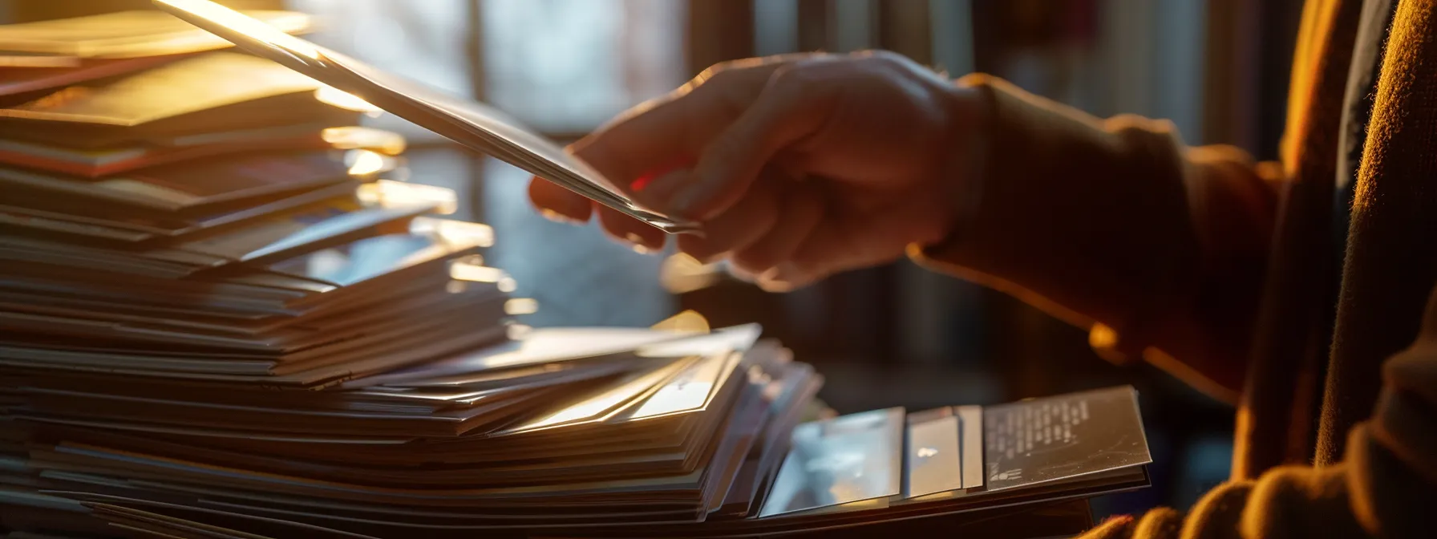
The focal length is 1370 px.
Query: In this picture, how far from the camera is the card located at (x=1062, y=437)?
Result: 55 cm
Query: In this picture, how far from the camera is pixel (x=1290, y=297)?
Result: 61 cm
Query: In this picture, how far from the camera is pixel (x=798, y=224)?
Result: 78 cm
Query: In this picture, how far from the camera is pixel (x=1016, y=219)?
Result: 77 cm
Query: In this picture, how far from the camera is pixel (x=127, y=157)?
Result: 54 cm
